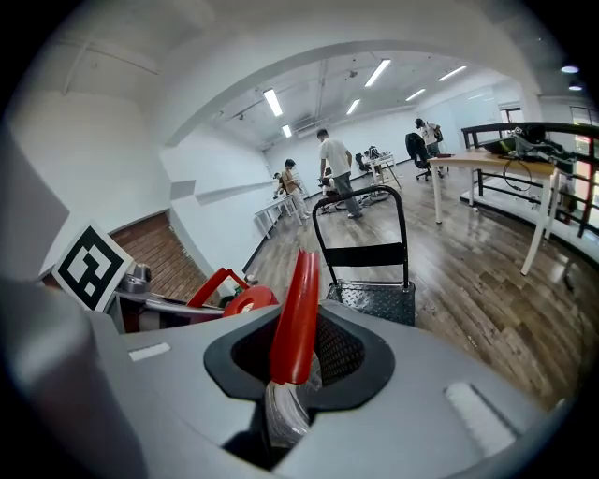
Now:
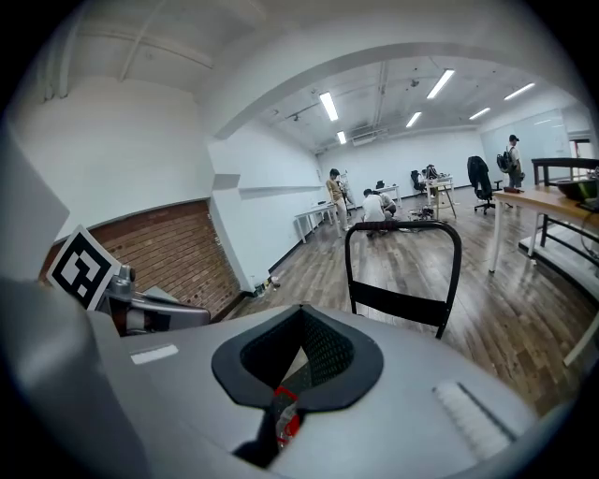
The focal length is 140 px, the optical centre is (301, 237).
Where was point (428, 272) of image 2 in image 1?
[384, 235]
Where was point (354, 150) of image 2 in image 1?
[299, 141]
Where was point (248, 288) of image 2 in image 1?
[228, 292]
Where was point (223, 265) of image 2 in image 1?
[197, 275]
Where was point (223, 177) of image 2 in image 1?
[179, 185]
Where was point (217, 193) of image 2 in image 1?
[176, 202]
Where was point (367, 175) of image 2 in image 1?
[314, 164]
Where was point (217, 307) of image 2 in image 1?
hidden
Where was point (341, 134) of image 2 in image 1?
[286, 128]
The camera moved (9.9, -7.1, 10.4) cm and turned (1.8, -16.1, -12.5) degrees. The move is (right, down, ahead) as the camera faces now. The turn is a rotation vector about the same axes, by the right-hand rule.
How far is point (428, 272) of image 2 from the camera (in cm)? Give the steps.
Same point in image 1: (384, 235)
Lens distortion: too large to triangulate
Depth ≈ 113.5 cm
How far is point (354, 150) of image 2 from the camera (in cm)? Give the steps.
Same point in image 1: (299, 141)
Lens distortion: too large to triangulate
Depth ≈ 505.0 cm
